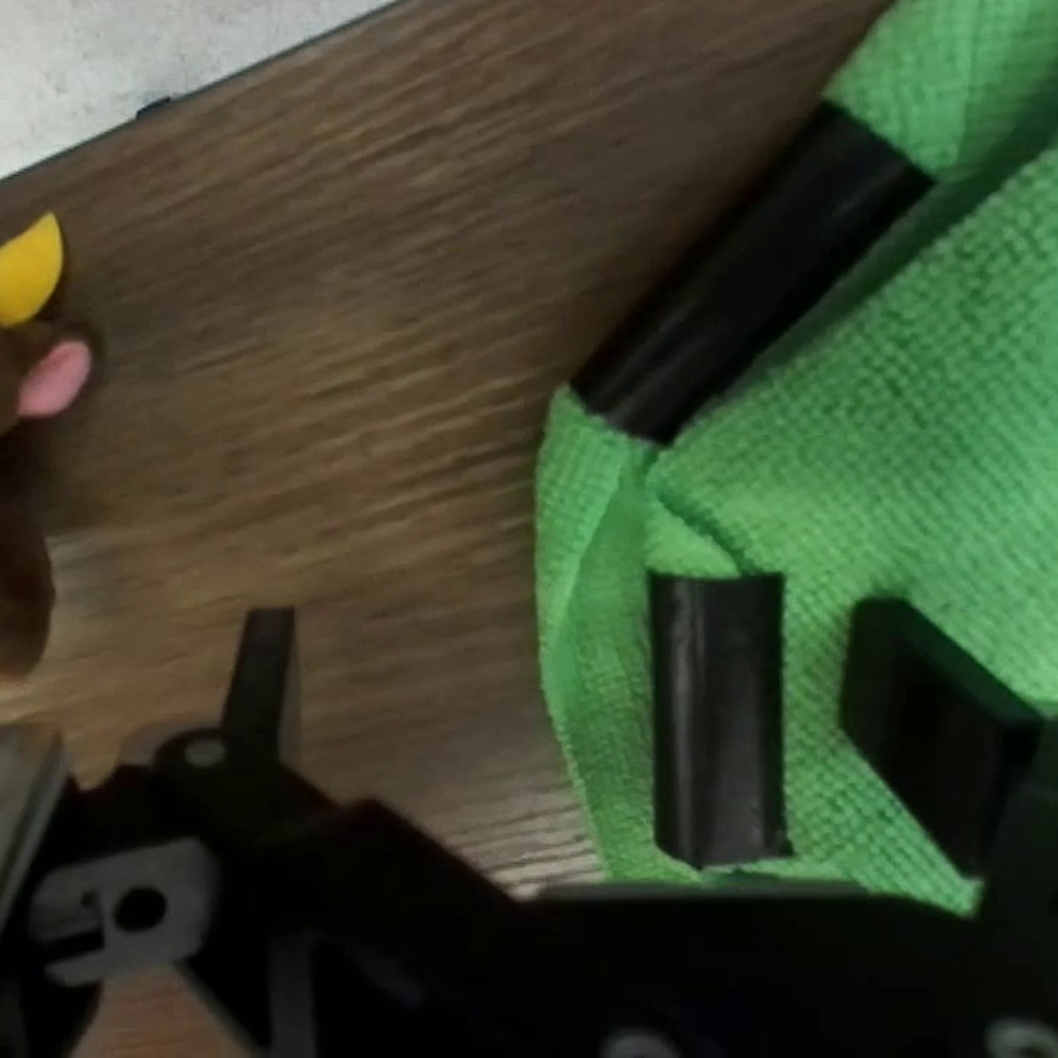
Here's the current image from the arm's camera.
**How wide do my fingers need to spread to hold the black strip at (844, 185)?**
around 1.7cm

